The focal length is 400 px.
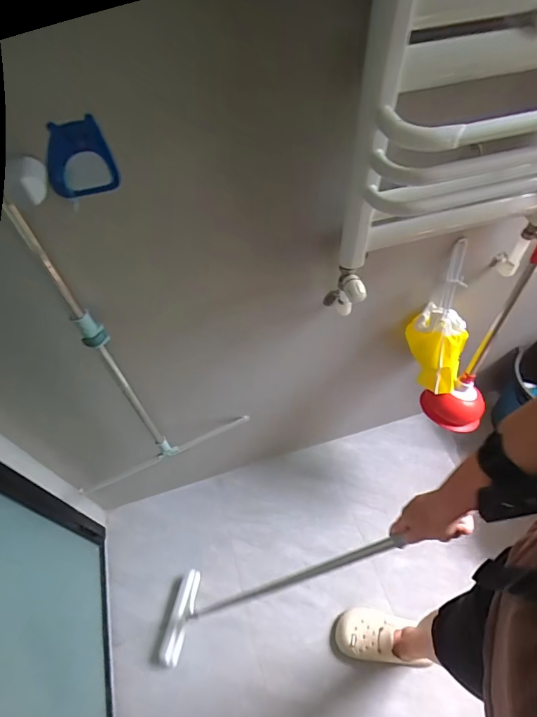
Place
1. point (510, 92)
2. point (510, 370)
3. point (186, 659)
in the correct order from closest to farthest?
point (510, 92) < point (186, 659) < point (510, 370)

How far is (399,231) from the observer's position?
2.366 feet

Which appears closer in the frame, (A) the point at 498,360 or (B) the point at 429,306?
(B) the point at 429,306

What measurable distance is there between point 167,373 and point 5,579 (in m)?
0.812

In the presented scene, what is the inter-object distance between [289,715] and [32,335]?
43.88 inches

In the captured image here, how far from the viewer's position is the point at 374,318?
3.382 ft

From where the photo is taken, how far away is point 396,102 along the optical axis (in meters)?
0.560

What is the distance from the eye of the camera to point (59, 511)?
1053 mm

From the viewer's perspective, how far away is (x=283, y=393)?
1274 mm

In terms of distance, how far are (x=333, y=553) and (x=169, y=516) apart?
541mm

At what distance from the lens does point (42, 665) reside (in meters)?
1.206

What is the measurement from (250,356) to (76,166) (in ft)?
2.318

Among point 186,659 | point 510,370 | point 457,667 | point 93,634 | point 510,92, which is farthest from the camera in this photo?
point 510,370

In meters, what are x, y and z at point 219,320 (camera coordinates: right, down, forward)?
(-0.126, -0.099, 1.041)

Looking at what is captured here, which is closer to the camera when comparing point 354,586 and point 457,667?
point 457,667

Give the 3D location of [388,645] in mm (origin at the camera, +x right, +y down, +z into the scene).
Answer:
(305, 732, 1029)

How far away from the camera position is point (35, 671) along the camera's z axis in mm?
1197

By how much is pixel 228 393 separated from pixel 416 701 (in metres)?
0.934

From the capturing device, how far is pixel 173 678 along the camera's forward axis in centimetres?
106.8

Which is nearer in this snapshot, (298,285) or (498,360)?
(298,285)

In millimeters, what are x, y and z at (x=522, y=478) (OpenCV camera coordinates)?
(265, 125, 421)

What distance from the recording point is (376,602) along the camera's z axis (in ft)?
3.732

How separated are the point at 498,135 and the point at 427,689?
49.02 inches
